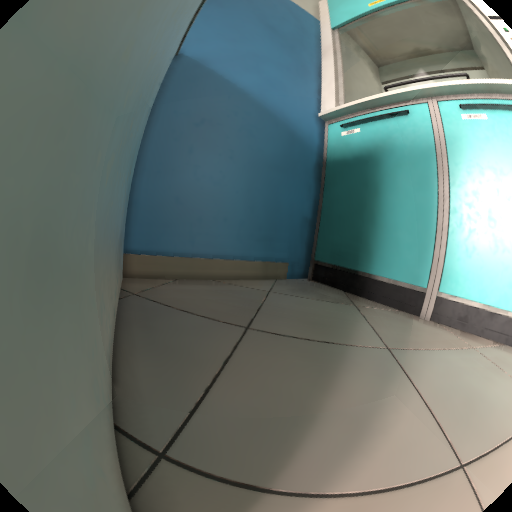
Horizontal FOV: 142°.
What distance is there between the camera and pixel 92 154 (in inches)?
3.61

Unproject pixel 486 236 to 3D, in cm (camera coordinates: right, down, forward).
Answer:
(71.7, -6.1, 34.6)

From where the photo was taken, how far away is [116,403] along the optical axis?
0.477 feet

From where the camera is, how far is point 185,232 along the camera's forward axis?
0.680 metres

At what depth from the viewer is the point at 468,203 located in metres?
0.397

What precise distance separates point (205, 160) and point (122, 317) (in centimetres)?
57.6

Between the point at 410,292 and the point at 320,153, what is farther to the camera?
the point at 320,153

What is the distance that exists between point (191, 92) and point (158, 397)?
0.879m

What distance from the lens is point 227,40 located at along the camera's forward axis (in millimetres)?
569

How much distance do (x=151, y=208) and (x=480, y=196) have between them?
109.1 centimetres

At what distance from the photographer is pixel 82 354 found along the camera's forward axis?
8.9cm

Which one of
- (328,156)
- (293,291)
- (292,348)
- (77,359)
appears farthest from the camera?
(328,156)

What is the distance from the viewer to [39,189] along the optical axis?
3.9 cm

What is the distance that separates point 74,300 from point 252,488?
19.3 cm

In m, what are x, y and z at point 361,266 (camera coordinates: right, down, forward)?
(0.431, 0.043, 0.766)

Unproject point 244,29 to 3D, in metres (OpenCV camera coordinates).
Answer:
(-0.058, -1.150, 0.585)

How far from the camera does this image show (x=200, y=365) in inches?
10.21

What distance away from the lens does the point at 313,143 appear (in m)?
0.932

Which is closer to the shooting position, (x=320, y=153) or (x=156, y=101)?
(x=156, y=101)

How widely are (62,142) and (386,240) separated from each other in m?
0.852

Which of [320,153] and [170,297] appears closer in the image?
[170,297]

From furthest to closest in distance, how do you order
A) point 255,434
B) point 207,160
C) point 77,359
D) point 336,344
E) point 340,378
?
point 207,160 > point 336,344 > point 340,378 > point 255,434 > point 77,359

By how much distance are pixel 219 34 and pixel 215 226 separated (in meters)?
0.934
